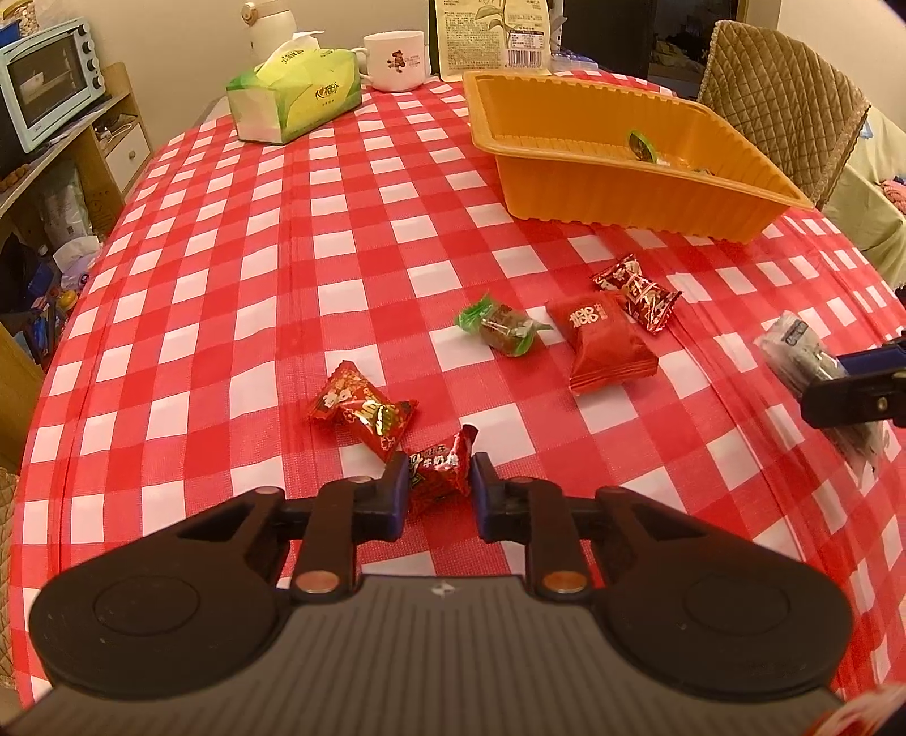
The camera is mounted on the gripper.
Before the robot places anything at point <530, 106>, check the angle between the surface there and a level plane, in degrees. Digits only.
74
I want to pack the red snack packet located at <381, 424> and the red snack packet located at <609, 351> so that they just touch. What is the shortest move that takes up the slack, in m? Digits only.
0.071
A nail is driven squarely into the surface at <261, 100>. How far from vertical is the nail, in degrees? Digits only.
88
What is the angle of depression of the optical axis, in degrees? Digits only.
54
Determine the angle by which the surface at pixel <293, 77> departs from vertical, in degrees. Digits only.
52
